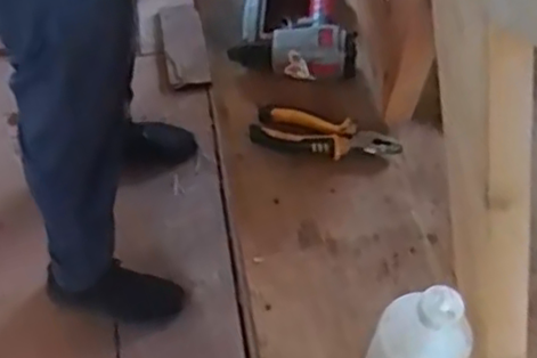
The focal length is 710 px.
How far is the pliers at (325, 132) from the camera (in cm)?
77.6
